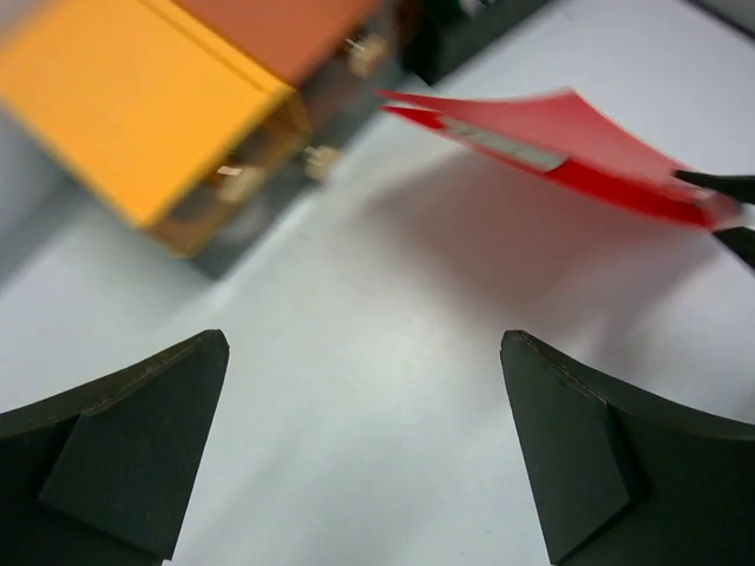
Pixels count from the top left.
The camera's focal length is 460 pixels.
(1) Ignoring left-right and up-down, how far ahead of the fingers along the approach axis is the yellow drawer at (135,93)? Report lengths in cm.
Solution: 28.3 centimeters along the approach axis.
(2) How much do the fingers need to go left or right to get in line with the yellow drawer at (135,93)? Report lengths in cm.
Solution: Around 20.2 centimeters left.
